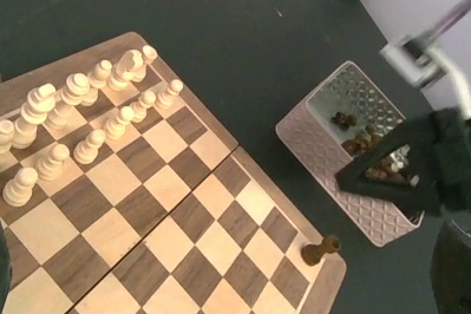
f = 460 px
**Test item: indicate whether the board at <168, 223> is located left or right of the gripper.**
I'd say left.

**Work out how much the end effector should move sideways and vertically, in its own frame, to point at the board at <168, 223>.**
Go 3.9 centimeters to the left and 15.3 centimeters down.

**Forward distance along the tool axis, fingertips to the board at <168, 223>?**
17.9 centimeters.

